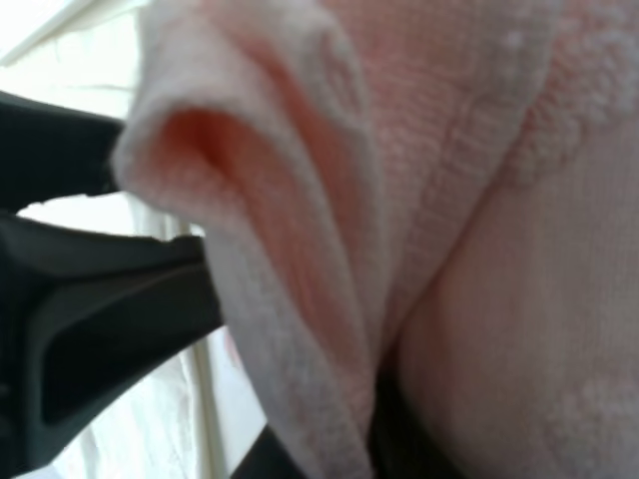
Q: Report the depth value at the surface at 43,76.
A: 1.349 m B: 0.621 m C: 0.286 m
A: C
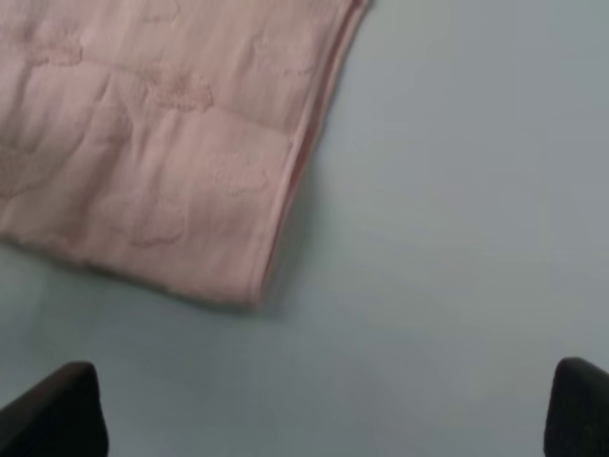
Q: Report the depth value at the surface at 516,236.
A: 0.376 m B: 0.792 m
A: A
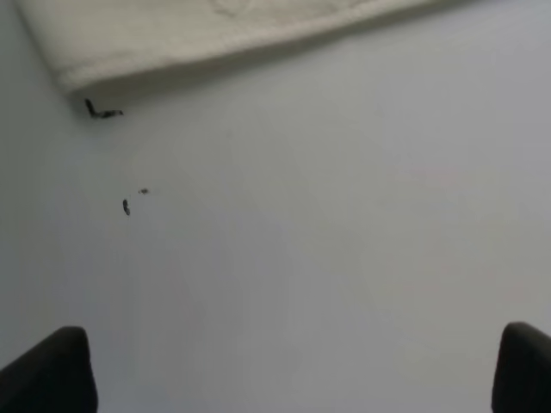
Q: Report the depth value at the surface at 461,104.
A: 0.206 m B: 0.072 m C: 0.122 m
A: A
